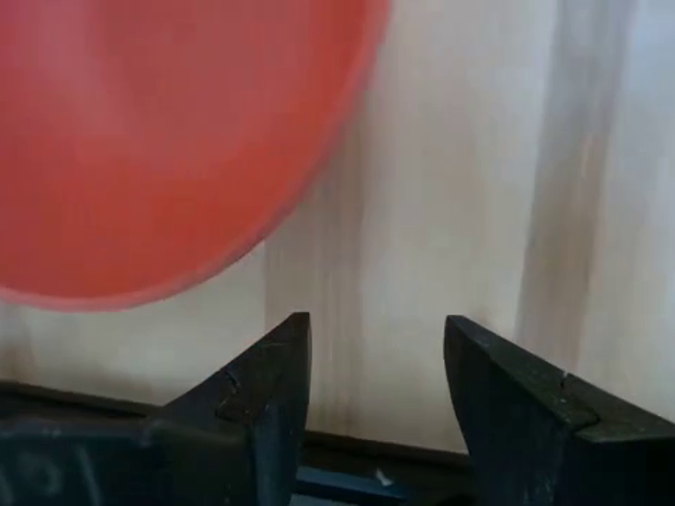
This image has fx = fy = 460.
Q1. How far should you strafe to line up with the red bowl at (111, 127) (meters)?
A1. left 0.086 meters

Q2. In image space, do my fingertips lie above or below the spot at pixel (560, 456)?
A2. above

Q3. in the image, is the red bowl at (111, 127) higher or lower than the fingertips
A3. higher

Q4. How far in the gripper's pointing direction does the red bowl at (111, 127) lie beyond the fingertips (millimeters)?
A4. ~62 millimeters

